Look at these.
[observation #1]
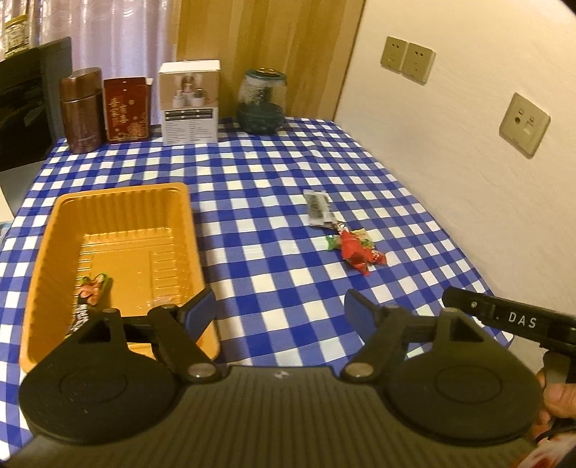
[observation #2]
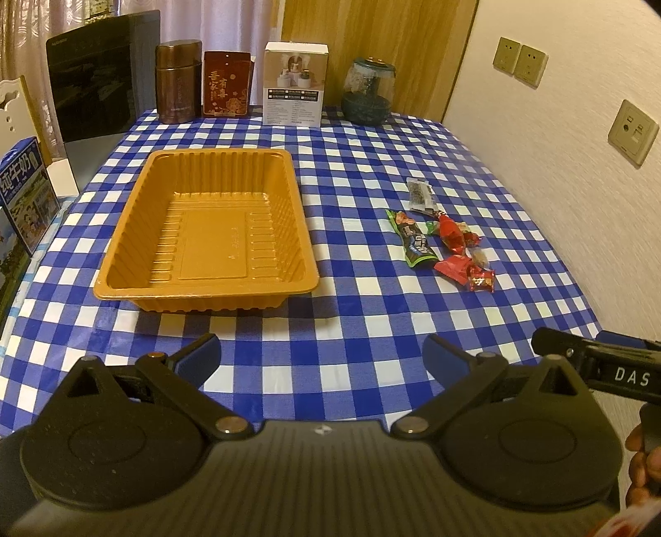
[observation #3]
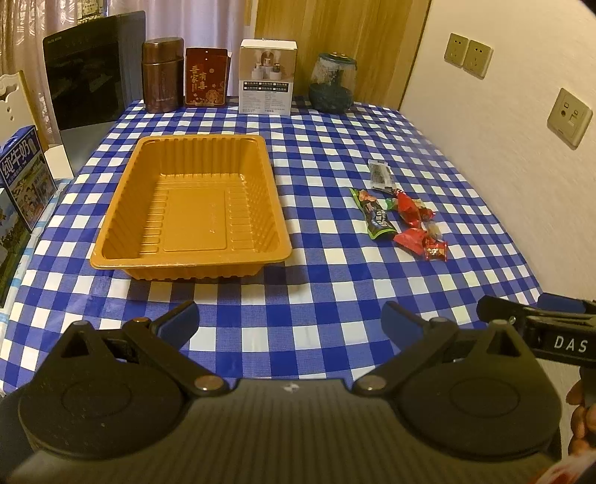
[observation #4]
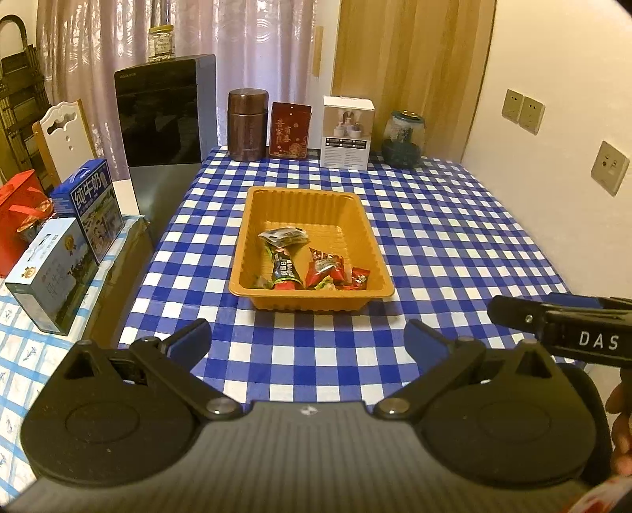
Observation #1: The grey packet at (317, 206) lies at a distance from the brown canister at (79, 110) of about 57 cm.
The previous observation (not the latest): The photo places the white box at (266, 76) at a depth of 59 cm.
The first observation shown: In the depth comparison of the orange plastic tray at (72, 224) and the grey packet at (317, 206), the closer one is the orange plastic tray.
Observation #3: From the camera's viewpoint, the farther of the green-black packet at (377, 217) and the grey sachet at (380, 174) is the grey sachet.
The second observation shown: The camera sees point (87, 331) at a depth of 26 cm.
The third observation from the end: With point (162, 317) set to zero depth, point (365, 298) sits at 6 cm.
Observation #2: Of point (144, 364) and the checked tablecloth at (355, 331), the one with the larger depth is the checked tablecloth at (355, 331).
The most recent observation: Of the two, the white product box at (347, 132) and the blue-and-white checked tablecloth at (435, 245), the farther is the white product box.
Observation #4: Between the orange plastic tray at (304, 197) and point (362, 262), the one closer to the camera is point (362, 262).
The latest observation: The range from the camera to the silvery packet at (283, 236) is 47 cm.
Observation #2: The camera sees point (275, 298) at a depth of 30 cm.
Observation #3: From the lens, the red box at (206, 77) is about 59 cm away.
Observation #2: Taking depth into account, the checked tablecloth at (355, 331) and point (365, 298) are 5 cm apart.
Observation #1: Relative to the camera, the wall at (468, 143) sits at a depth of 42 cm.
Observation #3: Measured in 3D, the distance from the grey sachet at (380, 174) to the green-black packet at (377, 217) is 13 cm.
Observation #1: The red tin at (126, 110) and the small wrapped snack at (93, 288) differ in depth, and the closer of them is the small wrapped snack.
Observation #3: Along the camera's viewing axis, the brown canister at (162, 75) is 55 cm out.
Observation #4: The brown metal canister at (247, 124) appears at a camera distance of 73 cm.
